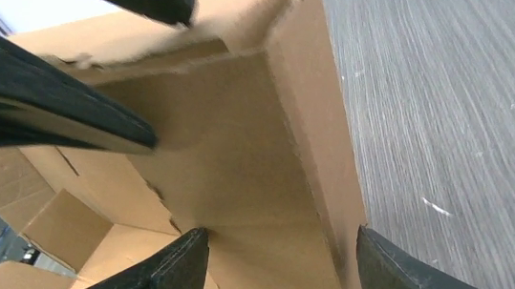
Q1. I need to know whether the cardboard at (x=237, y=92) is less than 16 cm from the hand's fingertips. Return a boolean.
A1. True

